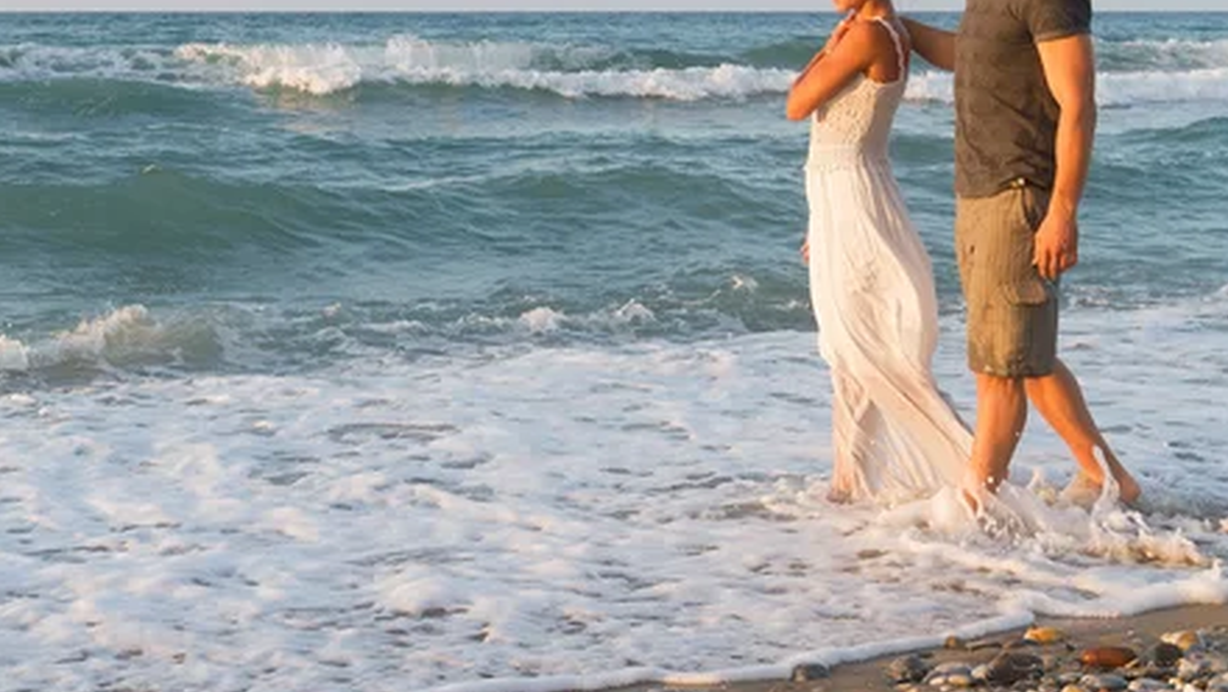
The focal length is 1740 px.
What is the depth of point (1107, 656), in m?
4.145
